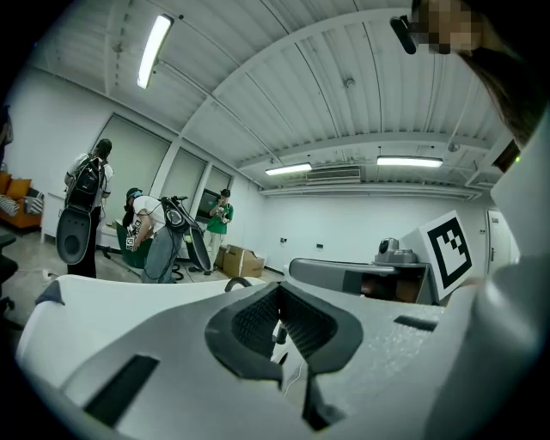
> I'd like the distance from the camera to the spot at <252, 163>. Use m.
3.224 metres
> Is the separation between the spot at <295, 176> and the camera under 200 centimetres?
nope
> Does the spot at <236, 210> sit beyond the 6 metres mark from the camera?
nope
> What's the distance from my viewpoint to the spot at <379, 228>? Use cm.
274.0 centimetres
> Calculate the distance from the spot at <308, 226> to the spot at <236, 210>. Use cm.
222.8 centimetres
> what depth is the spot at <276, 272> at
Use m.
3.827 metres
